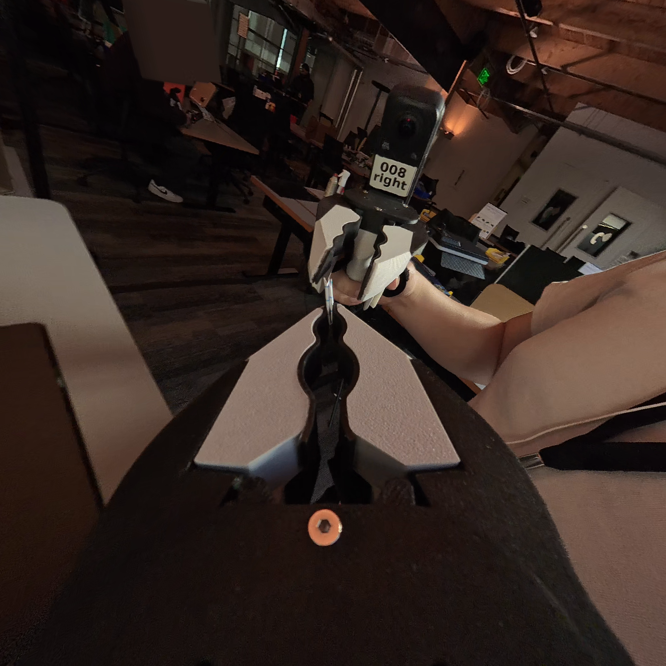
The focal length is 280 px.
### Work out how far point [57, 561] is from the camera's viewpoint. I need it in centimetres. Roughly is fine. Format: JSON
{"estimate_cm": 17}

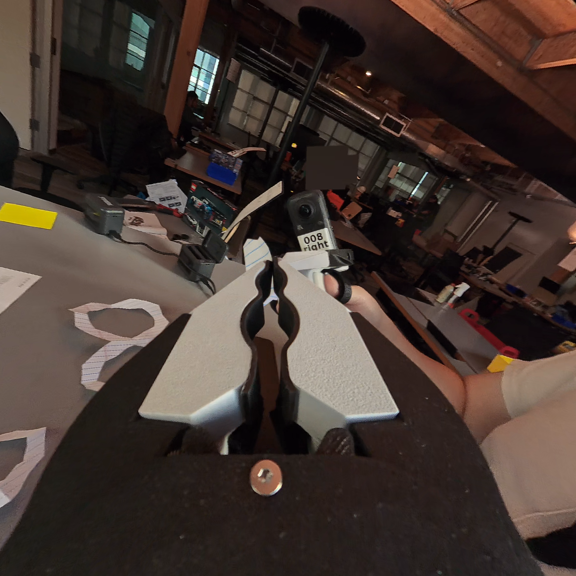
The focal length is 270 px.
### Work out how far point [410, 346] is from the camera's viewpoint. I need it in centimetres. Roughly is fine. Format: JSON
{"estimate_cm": 40}

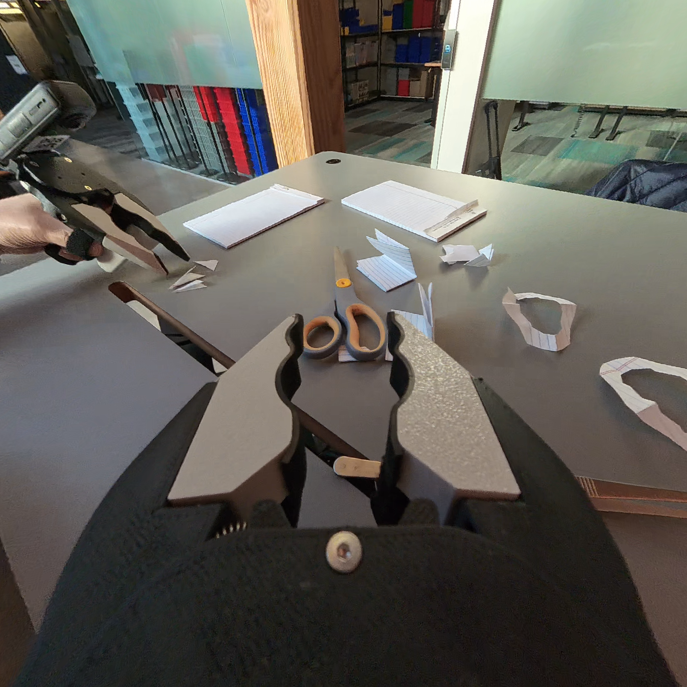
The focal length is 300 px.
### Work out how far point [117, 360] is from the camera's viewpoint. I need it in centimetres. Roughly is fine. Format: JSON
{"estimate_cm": 30}

